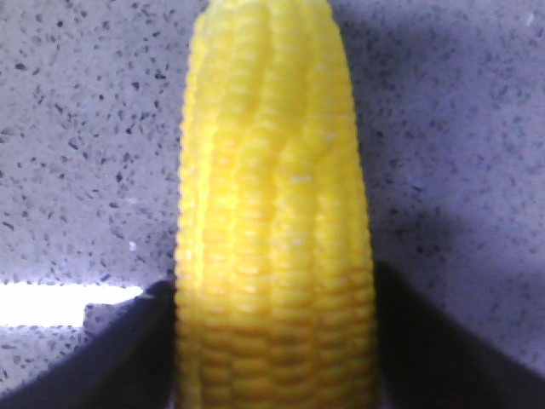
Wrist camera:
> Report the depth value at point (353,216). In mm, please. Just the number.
93
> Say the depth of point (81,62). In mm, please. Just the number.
128
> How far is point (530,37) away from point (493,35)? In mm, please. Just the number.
13
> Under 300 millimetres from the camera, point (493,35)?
Yes.
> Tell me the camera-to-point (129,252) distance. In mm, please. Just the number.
129
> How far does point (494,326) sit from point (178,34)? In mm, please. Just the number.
138
